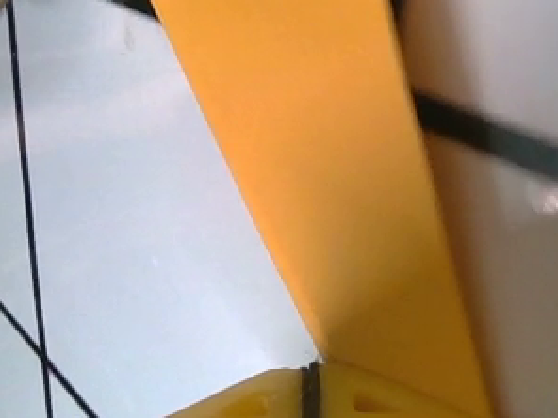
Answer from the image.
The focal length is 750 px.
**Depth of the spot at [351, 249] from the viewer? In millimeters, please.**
88 mm.

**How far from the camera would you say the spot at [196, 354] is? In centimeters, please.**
12.8 cm.

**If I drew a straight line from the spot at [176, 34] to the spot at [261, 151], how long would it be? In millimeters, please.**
21 mm.

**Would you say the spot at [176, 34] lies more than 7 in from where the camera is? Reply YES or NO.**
NO.

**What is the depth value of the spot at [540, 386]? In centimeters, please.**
7.4 cm.

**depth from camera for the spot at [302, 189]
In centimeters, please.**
9.1 cm.

